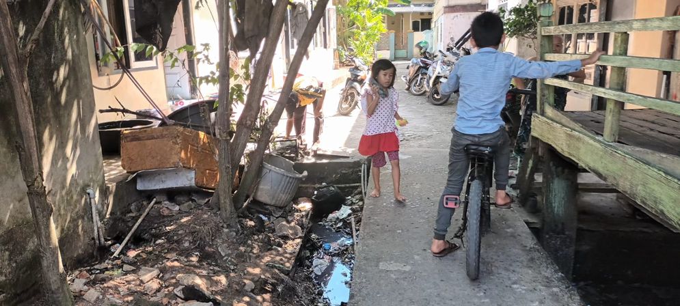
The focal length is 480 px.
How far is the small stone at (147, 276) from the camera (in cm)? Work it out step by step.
Edge pixels: (138, 273), (160, 272)
Physical span: about 16.3 cm
Apparent span = sqrt((160 - 138)^2 + (273 - 272)^2) = 22 px
Distance from the camera = focal length * physical span / apparent span = 480 * 16.3 / 22 = 355.6 cm
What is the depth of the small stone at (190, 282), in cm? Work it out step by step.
Edge pixels: (176, 276), (208, 285)
Physical span: about 24.2 cm
Apparent span = sqrt((208 - 176)^2 + (285 - 276)^2) = 33 px
Distance from the camera = focal length * physical span / apparent span = 480 * 24.2 / 33 = 352.0 cm
